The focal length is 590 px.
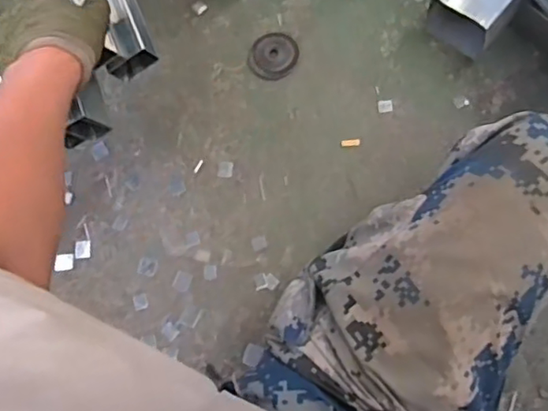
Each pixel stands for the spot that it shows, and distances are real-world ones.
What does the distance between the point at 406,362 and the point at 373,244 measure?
0.348ft

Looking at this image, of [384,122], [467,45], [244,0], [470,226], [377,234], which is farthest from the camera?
[244,0]

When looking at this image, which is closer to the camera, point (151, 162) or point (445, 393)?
point (445, 393)

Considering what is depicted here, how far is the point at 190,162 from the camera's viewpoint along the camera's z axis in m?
1.03

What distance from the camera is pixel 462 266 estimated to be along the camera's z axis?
466mm

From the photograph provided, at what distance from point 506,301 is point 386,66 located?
0.64 metres

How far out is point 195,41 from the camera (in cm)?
109.1

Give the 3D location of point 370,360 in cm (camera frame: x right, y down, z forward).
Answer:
(8.1, 12.6, 49.0)

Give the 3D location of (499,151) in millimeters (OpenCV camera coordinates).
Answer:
(189, -45, 476)

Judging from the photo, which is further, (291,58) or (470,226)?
(291,58)

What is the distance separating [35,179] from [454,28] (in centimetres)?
67.4

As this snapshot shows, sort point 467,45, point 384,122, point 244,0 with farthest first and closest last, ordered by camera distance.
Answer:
1. point 244,0
2. point 384,122
3. point 467,45

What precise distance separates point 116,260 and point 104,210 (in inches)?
3.49

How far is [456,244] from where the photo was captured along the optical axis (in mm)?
471

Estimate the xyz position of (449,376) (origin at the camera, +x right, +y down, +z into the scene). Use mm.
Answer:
(144, 137, 478)

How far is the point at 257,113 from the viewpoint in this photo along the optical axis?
40.78 inches

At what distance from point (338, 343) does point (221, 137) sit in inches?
23.44

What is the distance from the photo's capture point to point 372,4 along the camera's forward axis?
1.04 m

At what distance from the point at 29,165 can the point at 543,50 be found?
84.0 centimetres

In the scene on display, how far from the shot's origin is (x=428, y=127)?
3.154ft

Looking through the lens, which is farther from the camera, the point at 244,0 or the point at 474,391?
the point at 244,0

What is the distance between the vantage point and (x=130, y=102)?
1.07 m

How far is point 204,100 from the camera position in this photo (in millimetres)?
1060
